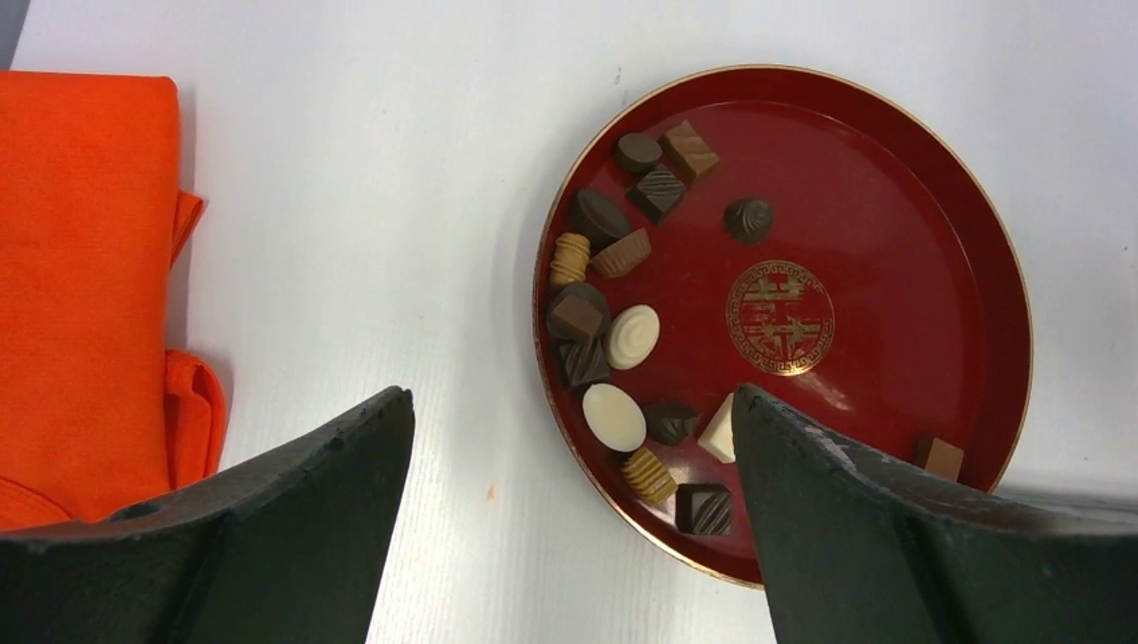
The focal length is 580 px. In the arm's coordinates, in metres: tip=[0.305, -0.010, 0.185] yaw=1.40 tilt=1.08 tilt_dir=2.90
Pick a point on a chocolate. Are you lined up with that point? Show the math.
Chocolate: pixel (658, 191)
Where the gripper would land if it went straight down: (532, 418)
Offset right in the picture: about 0.071 m
Offset up in the picture: about 0.130 m
Picture right, in the arm's axes = (cos(yaw), sin(yaw)) = (cos(1.40), sin(1.40)) = (0.170, 0.985)
Picture up, in the arm's axes = (-sin(yaw), cos(yaw)) = (-0.985, 0.170)
Move = offset right * picture right + offset up * picture up = 0.071 * (0.170, 0.985) + 0.130 * (-0.985, 0.170) = (-0.116, 0.092) m
New position = tip + move = (0.305, -0.010) + (-0.116, 0.092) = (0.189, 0.082) m
Distance to move = sqrt((-0.116)^2 + 0.092^2) = 0.148 m
Lined up (within 0.02 m)? 0.148 >= 0.02, so no
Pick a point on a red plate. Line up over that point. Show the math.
Red plate: pixel (898, 361)
Where the gripper would land if it went straight down: (532, 418)
Offset right in the picture: about 0.225 m
Offset up in the picture: about 0.034 m
Picture right, in the arm's axes = (cos(yaw), sin(yaw)) = (cos(1.40), sin(1.40)) = (0.170, 0.985)
Picture up, in the arm's axes = (-sin(yaw), cos(yaw)) = (-0.985, 0.170)
Move = offset right * picture right + offset up * picture up = 0.225 * (0.170, 0.985) + 0.034 * (-0.985, 0.170) = (0.005, 0.227) m
New position = tip + move = (0.305, -0.010) + (0.005, 0.227) = (0.310, 0.217) m
Distance to move = sqrt(0.005^2 + 0.227^2) = 0.227 m
Already lined up (within 0.02 m)? 0.227 >= 0.02, so no
